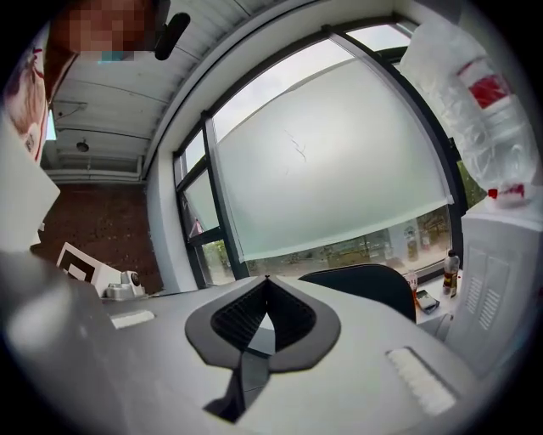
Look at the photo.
Input: From where this photo was taken, how far away is the spot at pixel <291, 243>?
Output: It's about 34.9 in away.
Input: What's the depth of the spot at pixel <382, 243> in this frame?
Output: Depth: 24.3 in.
Input: how far the spot at pixel <297, 223> from the spot at pixel <291, 243>
Output: It's about 5.8 in.
